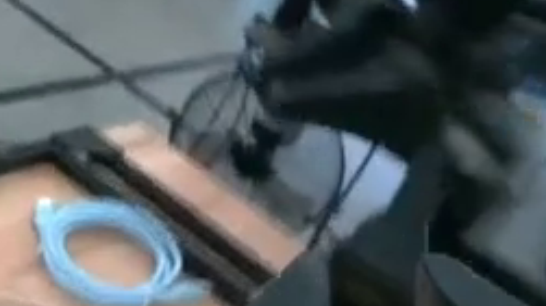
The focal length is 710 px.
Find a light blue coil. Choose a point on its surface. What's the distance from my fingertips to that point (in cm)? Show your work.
Where the fingertips would meet: pixel (369, 278), depth ≈ 11.0 cm
Light blue coil: pixel (59, 220), depth ≈ 69.9 cm
Forward = object depth - fingertip depth = 69.9 - 11.0 = 58.9 cm
Right of the fingertips ≈ -25.2 cm
Down from the fingertips ≈ 4.6 cm
Total distance = √(forward² + right² + down²) = √(58.9² + (-25.2)² + 4.6²) = 64.2 cm
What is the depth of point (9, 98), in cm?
263.9
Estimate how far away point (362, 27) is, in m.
0.39
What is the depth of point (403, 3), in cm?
39.8
